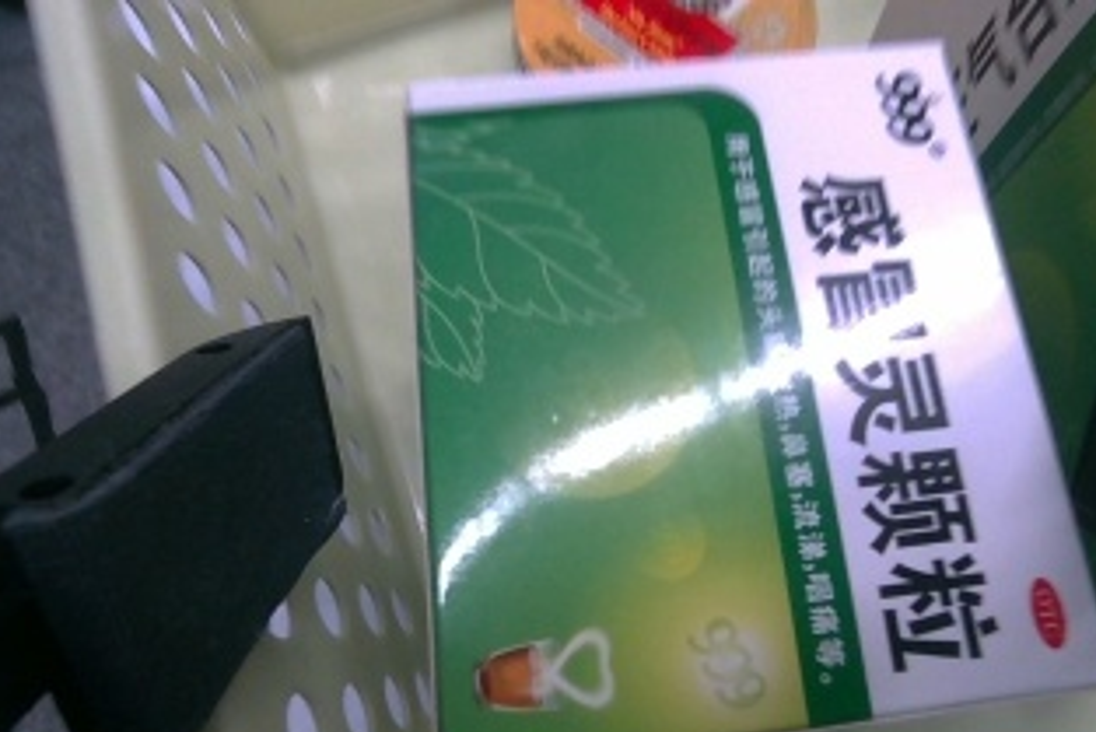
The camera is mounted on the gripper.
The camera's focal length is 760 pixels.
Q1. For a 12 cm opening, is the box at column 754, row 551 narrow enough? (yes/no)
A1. yes

